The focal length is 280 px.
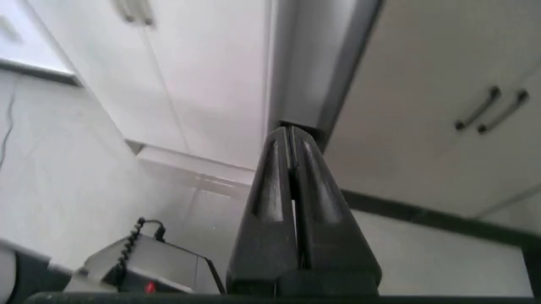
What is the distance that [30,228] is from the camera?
98.9cm

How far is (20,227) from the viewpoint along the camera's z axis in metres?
0.989

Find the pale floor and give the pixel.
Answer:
(75, 169)
